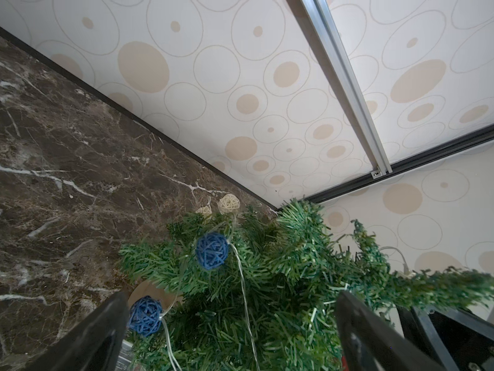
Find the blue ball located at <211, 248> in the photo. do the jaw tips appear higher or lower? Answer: Lower.
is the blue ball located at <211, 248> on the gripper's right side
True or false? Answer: False.
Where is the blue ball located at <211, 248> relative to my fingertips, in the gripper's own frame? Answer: Left 16 mm; down 32 mm; forward 68 mm.
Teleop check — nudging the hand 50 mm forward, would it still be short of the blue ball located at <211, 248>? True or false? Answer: True.
